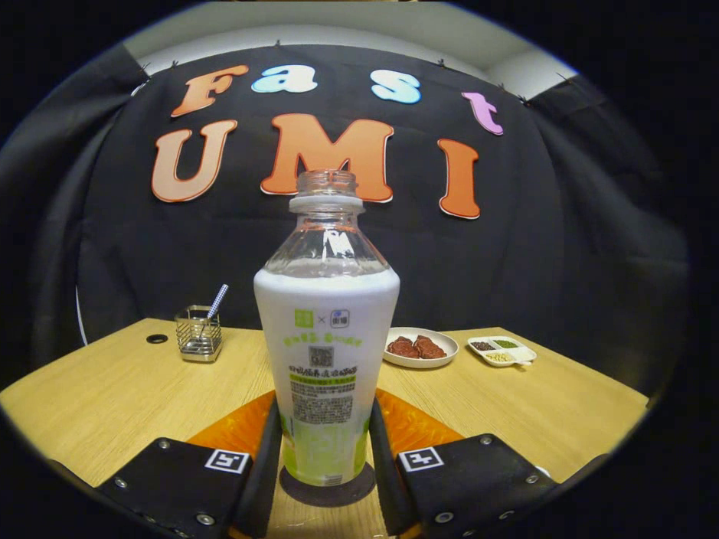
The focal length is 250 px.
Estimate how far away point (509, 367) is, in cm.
37.0
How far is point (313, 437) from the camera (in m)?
0.101
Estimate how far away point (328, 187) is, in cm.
9.2
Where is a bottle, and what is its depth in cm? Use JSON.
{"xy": [328, 284], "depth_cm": 8.0}
